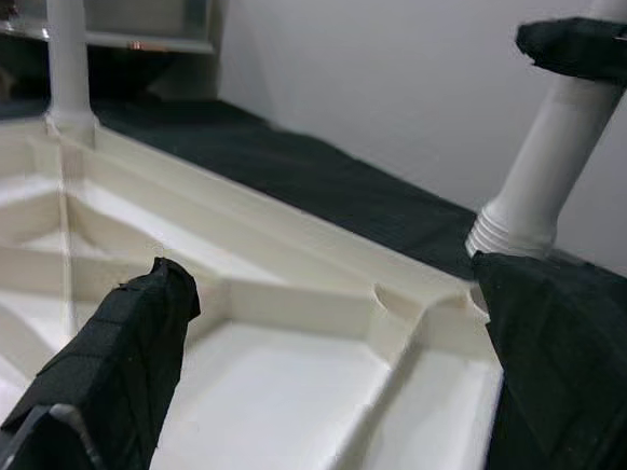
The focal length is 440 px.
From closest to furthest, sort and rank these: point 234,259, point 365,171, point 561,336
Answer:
1. point 561,336
2. point 234,259
3. point 365,171

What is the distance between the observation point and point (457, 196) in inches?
25.48

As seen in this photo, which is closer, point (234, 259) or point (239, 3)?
point (234, 259)

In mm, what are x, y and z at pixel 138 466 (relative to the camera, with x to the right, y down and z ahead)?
(-29, 39, 74)

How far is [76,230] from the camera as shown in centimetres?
34.0

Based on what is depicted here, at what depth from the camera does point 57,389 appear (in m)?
0.059

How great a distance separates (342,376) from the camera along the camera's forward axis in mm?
266

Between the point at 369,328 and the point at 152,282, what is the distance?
0.228 metres

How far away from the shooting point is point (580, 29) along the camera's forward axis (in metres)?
0.270

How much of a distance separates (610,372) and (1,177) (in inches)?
17.94

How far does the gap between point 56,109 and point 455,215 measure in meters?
0.506

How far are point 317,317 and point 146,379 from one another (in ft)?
0.738

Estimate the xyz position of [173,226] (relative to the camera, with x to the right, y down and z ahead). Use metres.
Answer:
(-0.123, -0.007, 0.388)

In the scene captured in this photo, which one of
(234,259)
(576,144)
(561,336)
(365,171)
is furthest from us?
(365,171)

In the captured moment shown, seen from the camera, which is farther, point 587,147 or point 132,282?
point 587,147

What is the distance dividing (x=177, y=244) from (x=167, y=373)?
0.289 meters

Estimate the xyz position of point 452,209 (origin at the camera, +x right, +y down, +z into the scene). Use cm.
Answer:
(19.5, -3.6, 62.4)

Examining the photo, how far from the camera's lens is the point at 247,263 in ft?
1.142

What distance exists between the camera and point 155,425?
8.2 centimetres

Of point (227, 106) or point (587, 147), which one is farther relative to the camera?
point (227, 106)

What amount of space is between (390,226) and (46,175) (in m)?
0.367

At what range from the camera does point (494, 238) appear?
1.039 feet

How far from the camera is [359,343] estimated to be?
0.972 ft
